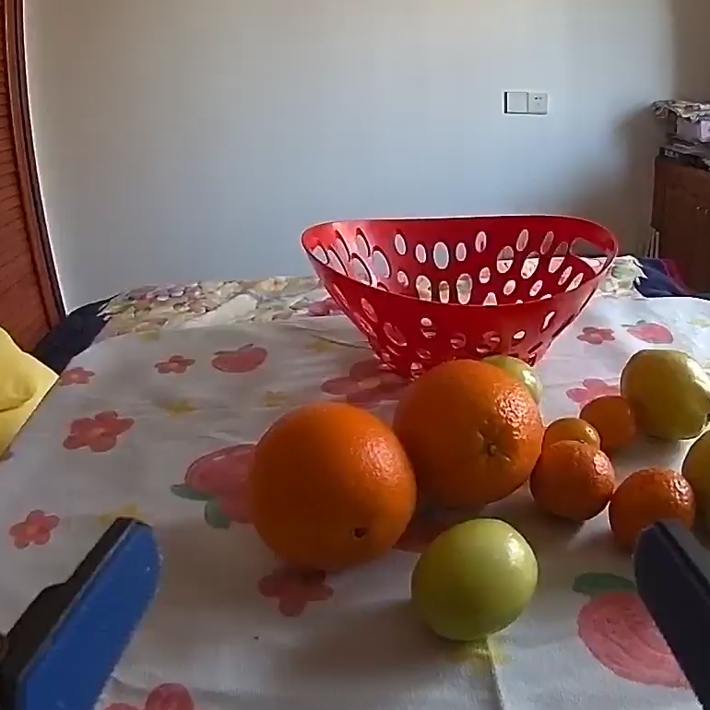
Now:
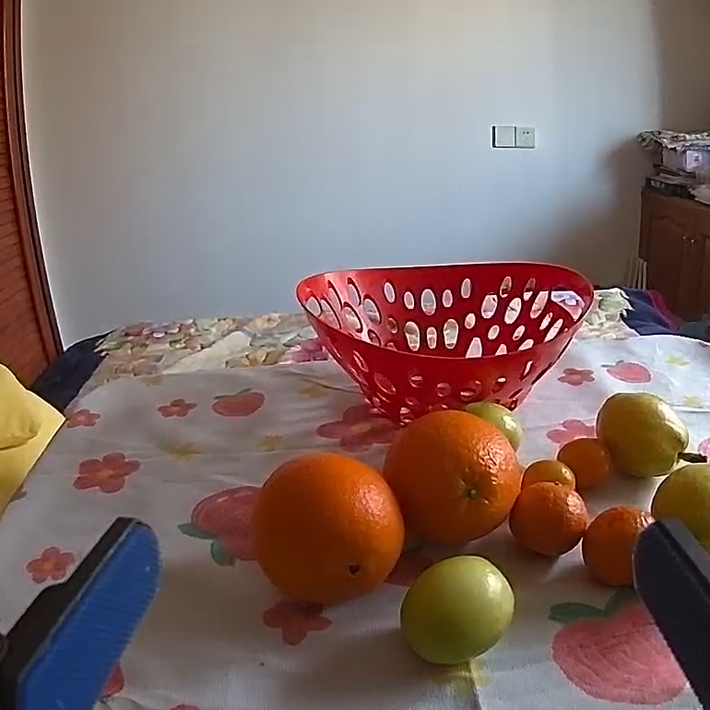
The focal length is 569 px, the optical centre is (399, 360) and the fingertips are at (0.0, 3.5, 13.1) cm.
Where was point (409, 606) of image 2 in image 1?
[421, 575]
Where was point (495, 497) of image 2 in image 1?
[517, 454]
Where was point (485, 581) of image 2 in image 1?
[506, 548]
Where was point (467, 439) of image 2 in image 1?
[486, 389]
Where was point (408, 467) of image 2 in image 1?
[421, 422]
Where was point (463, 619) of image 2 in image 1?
[480, 591]
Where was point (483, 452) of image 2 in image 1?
[504, 403]
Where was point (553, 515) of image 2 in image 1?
[579, 476]
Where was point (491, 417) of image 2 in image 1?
[510, 369]
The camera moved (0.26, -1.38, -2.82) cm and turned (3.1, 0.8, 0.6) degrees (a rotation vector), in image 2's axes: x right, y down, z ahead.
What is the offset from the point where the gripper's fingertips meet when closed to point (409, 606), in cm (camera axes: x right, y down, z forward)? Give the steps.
Match in image 1: (421, 575)
Lens distortion: too large to triangulate
Estimated depth ≈ 24.4 cm
Right of the camera ≈ 0.5 cm
Down from the camera ≈ 11.3 cm
From the fingertips = (right, down, depth) - fingertips = (0.5, 11.3, 24.4) - (0.0, 3.5, 13.1) = (0.5, 7.8, 11.3) cm
Would closing now pinch that exact spot? no
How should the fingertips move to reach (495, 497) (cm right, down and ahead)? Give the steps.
Match in image 1: (517, 454)
Lens distortion: small
Without the rotation = (517, 454) rotated by (-3.1, -0.8, -0.6) degrees = (511, 484)
Disparity in x = 511 - 495 = 16 px
Pixels from centre = 511 - 399 = 112 px
Depth = (focal length × move right - pixels from centre × move ahead) / disparity = (569 × 0.26 - 112 × (-2.82)) / 16 = (147.94 - (-315.84)) / 16 = 463.78 / 16 = 29.0 cm
Right of the camera ≈ 5.0 cm
Down from the camera ≈ 7.2 cm
From the fingertips = (right, down, depth) - fingertips = (5.0, 7.2, 29.0) - (0.0, 3.5, 13.1) = (5.0, 3.7, 15.9) cm
Would closing now pinch that exact spot? no
